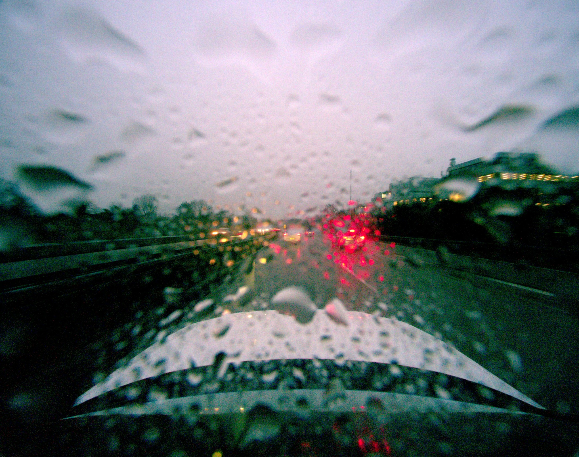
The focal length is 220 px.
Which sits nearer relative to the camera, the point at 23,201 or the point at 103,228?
the point at 103,228

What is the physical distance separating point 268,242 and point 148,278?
1699 centimetres

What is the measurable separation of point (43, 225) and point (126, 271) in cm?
3659

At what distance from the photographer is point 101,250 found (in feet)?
12.7

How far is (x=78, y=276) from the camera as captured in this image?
335 centimetres

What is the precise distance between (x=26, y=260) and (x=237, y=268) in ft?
18.8

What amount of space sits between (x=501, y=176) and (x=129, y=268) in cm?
2027

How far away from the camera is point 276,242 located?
20.6m

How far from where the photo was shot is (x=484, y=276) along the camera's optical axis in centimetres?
665

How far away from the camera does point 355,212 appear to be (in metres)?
14.3

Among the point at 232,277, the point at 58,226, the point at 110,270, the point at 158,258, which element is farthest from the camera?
the point at 58,226

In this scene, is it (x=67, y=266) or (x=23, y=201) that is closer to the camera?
(x=67, y=266)

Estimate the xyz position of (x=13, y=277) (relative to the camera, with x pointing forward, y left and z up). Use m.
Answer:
(3.18, 4.11, -0.73)

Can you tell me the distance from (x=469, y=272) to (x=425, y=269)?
127 centimetres

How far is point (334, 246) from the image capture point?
14371 millimetres

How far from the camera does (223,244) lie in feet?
37.4

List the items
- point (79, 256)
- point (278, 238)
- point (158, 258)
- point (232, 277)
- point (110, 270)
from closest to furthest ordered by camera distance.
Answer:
point (79, 256)
point (110, 270)
point (158, 258)
point (232, 277)
point (278, 238)

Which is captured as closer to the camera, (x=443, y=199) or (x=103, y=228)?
(x=443, y=199)

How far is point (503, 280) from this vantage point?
6145 mm

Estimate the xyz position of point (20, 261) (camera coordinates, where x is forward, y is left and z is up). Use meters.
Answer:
(2.75, 3.46, -0.43)

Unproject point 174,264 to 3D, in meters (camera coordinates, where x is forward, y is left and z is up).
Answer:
(5.76, 3.18, -0.97)

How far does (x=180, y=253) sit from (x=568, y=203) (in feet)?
59.7

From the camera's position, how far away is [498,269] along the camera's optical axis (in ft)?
25.7
